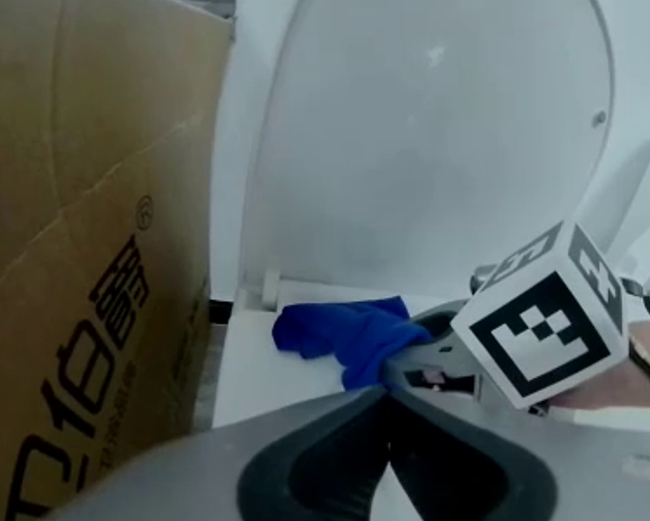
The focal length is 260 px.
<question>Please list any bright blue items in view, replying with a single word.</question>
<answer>Cloth</answer>
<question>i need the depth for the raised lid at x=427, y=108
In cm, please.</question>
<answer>The depth is 18.6 centimetres.</answer>
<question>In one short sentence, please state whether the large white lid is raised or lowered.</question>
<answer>The lid is raised.</answer>
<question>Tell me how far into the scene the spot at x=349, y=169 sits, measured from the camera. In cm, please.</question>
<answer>Maybe 21.4 centimetres.</answer>
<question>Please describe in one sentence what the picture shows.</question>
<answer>The picture shows a gripper near a blue cloth resting on a white surface in front of an upright white lid, with a cardboard box on the left and a cube bearing black-and-white markers on the right.</answer>
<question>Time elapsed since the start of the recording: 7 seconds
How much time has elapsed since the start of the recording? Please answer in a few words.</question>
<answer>7 seconds</answer>
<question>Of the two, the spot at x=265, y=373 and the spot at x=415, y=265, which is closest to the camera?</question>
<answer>The spot at x=265, y=373 is in front.</answer>
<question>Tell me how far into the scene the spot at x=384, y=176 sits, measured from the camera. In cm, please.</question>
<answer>That's 22.0 centimetres.</answer>
